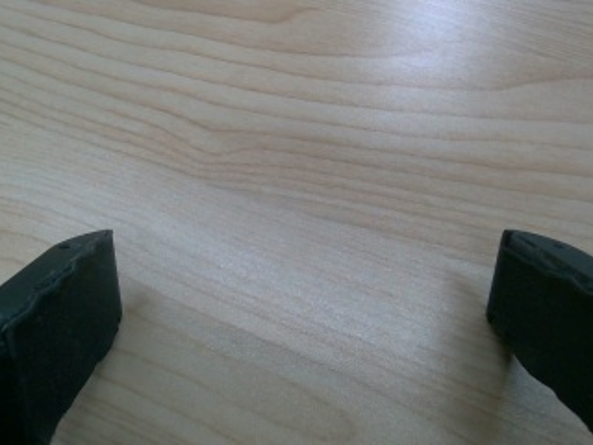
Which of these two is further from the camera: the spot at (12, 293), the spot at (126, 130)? The spot at (126, 130)
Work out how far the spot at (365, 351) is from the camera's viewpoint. 9.7 cm
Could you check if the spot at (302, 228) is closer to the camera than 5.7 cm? No
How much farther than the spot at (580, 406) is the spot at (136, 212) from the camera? 4.1 cm
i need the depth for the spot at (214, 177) 11.6 cm
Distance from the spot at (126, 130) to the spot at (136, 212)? 3.0 cm
